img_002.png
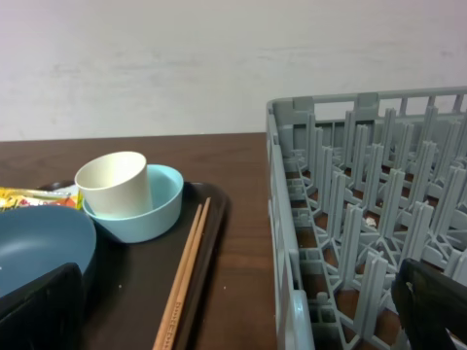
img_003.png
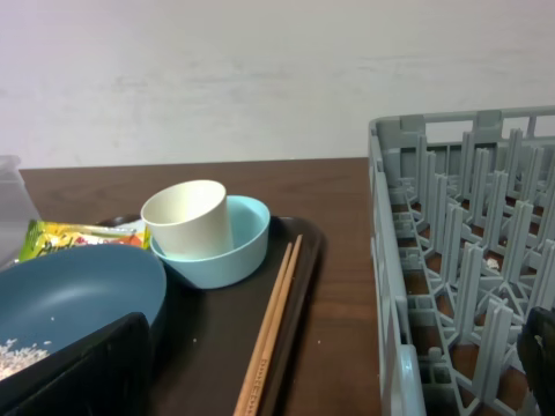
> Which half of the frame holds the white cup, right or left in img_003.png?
left
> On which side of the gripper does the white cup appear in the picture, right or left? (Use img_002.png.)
left
